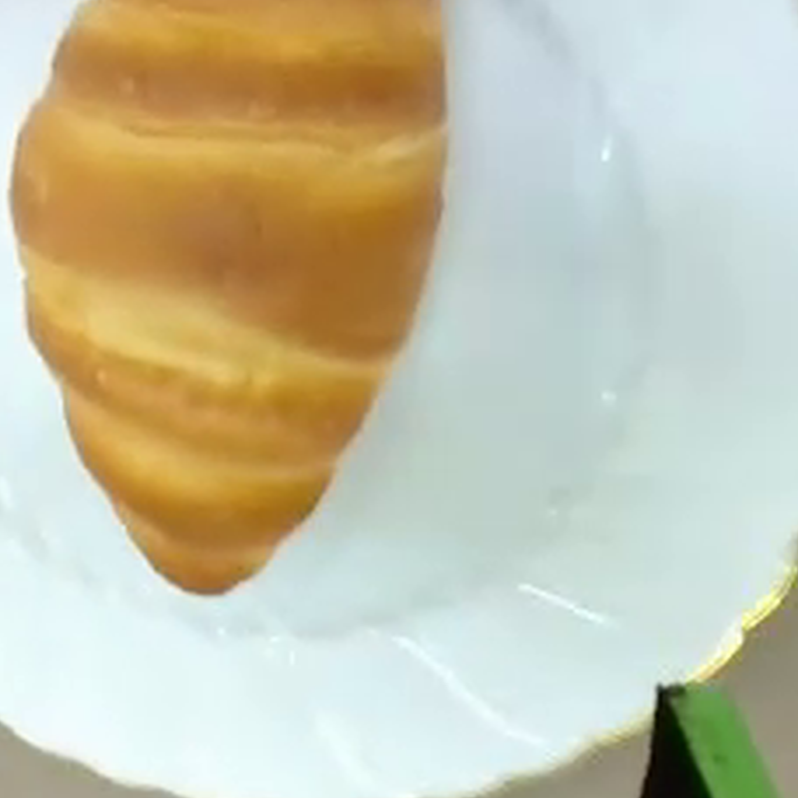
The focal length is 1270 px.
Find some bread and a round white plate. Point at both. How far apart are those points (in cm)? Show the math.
Bread: pixel (232, 145), depth ~ 17.3 cm
Round white plate: pixel (593, 463), depth ~ 22.1 cm
Difference across the image ~ 8.0 cm
Depth difference = 22.1 - 17.3 = 4.8 cm
Distance = sqrt(difference across the image**2 + depth difference**2) = sqrt(8.0**2 + 4.8**2) = 9.3 cm
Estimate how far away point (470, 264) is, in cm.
21.4
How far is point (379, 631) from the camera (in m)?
0.242
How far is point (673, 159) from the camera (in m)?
0.197
